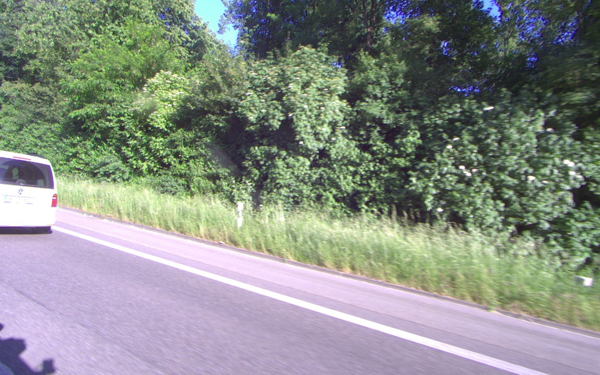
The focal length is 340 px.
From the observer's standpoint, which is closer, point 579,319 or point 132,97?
point 579,319

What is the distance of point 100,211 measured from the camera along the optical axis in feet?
45.0

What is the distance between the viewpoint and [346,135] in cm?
1263

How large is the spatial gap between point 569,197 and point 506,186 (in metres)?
1.45

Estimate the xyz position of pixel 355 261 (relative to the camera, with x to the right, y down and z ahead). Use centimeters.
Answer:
(137, 175, 838)

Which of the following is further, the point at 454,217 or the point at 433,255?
the point at 454,217

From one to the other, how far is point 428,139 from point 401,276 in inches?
200

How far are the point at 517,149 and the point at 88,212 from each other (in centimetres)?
1547

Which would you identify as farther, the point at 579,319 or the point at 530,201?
the point at 530,201

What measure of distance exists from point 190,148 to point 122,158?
537 cm

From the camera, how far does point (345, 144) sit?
495 inches

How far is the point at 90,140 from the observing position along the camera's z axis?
20910 mm

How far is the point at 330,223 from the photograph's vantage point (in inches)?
400

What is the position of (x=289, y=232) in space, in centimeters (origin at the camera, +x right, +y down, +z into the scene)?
(-32, 125, 982)

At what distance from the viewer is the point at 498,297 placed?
6735mm

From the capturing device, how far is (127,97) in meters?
19.1

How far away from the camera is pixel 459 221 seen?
434 inches

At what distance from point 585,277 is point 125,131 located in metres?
20.2

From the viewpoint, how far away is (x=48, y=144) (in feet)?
78.0

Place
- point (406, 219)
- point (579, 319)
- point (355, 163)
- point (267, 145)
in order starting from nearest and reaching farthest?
point (579, 319), point (406, 219), point (355, 163), point (267, 145)

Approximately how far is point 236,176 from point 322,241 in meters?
7.34

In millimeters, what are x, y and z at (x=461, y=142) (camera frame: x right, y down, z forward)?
(4500, -1208, 9658)

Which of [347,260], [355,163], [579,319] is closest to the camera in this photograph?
[579,319]
